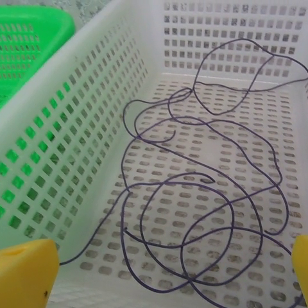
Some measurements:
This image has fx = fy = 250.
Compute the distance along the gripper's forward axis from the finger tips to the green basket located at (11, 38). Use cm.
Approximately 28 cm
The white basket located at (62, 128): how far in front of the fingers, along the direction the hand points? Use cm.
Approximately 12 cm
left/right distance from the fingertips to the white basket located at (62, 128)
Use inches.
Left by 3 in
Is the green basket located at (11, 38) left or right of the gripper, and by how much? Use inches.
Left by 8 in
